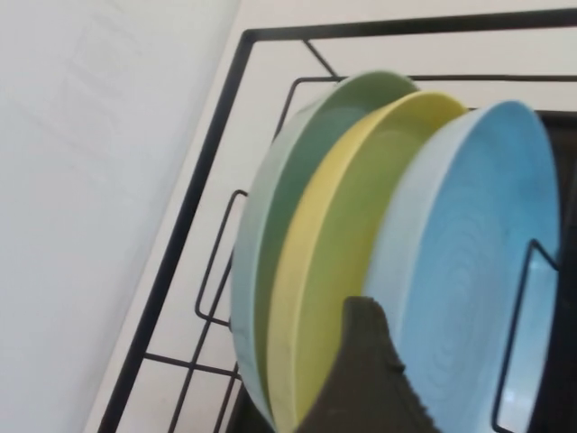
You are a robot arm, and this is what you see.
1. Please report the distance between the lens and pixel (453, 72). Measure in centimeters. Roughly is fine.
Approximately 41 centimeters.
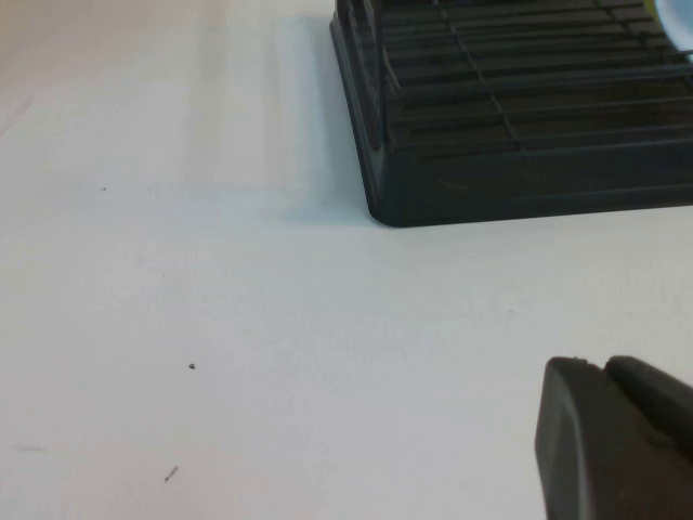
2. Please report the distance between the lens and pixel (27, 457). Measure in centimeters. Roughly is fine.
Approximately 27 centimeters.
